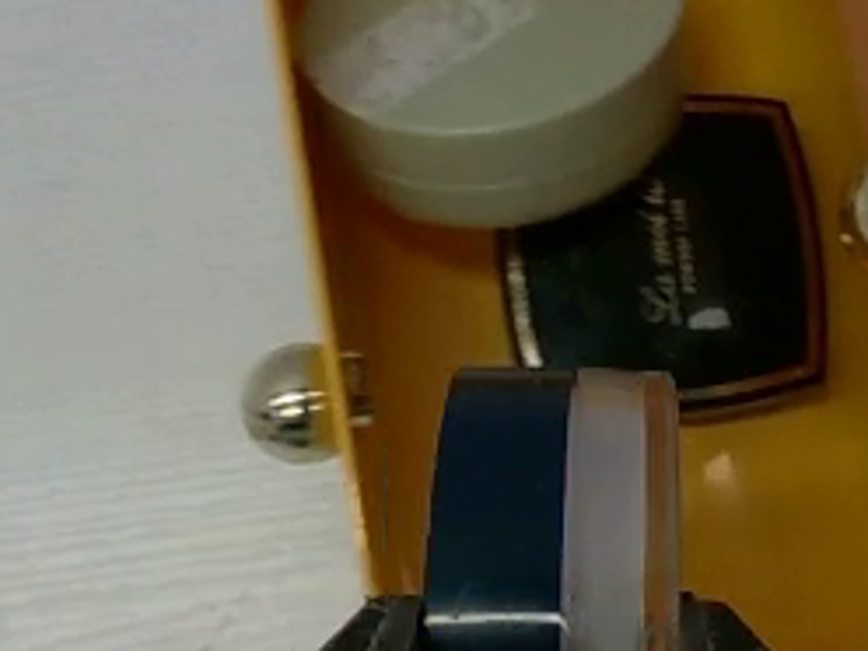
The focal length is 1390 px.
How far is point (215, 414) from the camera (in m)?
0.391
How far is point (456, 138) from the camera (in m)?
0.249
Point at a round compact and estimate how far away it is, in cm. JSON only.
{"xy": [491, 47], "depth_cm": 25.9}
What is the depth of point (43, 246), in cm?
39.5
